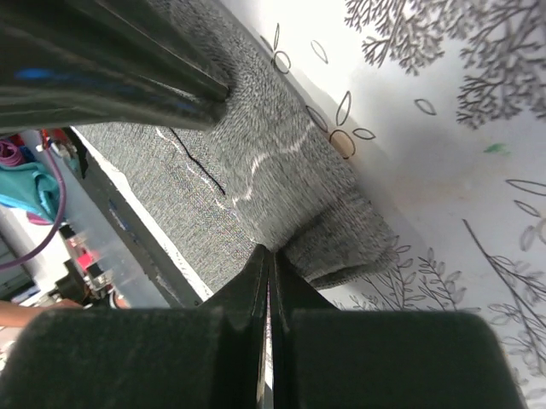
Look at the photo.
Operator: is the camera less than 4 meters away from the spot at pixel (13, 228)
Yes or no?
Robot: Yes.
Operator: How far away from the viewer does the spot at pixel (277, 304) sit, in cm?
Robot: Maybe 8.2 centimeters.
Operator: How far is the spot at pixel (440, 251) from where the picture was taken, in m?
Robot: Depth: 0.098 meters.
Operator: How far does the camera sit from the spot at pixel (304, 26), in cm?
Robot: It's about 9.2 centimeters away.
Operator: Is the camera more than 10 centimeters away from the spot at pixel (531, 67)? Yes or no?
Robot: No.
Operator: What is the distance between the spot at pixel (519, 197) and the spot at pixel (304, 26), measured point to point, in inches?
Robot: Around 2.7 inches, point to point.
